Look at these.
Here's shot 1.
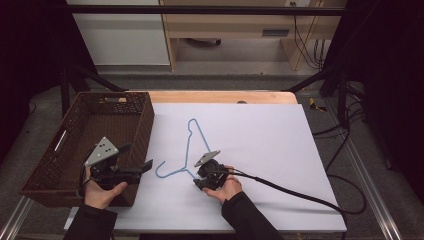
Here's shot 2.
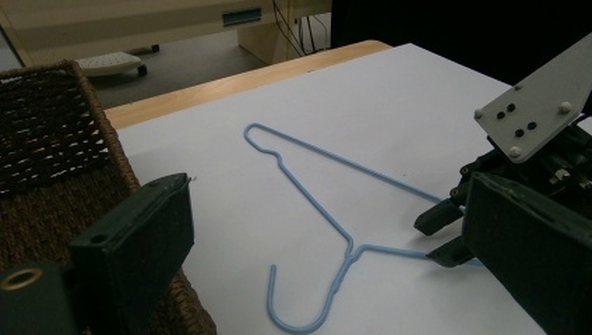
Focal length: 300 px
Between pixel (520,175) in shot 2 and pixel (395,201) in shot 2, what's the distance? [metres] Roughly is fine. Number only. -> 0.12
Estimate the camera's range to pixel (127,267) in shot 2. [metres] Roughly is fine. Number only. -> 0.06
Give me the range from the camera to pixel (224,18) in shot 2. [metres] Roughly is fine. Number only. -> 1.43
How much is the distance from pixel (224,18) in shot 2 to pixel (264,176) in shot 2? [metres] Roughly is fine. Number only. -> 1.34
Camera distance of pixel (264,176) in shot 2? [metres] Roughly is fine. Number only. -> 0.34
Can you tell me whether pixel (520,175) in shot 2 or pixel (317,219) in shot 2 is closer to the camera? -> pixel (520,175) in shot 2
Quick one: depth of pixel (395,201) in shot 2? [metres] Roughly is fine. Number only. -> 0.32
